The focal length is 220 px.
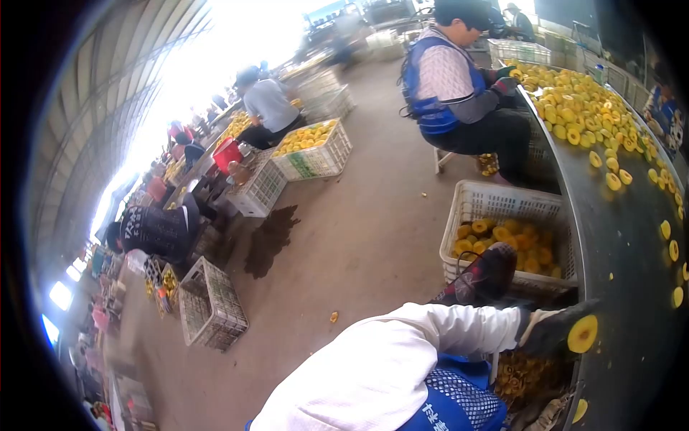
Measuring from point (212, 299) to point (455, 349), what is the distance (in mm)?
1157

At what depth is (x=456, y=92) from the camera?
66.2cm

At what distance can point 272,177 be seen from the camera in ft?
5.114

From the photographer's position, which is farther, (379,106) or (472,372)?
(379,106)

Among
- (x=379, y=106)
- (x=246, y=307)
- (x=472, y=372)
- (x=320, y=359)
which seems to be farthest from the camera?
(x=379, y=106)

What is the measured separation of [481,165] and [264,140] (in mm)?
1867

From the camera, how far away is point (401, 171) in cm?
135.7

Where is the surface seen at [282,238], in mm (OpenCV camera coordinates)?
(-524, 102, 1326)

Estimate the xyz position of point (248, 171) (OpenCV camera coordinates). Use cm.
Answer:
(-86.1, -37.8, 143.4)

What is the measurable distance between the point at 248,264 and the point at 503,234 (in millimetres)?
1445

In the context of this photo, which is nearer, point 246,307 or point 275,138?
point 246,307

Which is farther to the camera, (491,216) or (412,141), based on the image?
(412,141)

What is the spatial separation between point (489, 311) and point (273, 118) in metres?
2.089

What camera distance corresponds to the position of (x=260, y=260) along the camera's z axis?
1275mm

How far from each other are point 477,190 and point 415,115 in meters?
0.458

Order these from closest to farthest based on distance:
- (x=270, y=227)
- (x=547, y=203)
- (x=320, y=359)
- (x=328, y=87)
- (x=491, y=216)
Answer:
(x=320, y=359), (x=547, y=203), (x=491, y=216), (x=270, y=227), (x=328, y=87)

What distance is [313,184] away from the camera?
158.6 centimetres

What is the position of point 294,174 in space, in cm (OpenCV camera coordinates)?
(-54.7, -37.0, 161.2)

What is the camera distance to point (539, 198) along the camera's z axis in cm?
66.0

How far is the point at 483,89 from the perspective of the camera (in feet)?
2.496

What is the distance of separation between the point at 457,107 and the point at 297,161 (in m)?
1.128

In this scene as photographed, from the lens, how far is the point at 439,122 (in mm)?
876

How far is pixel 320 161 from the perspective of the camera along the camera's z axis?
56.53 inches
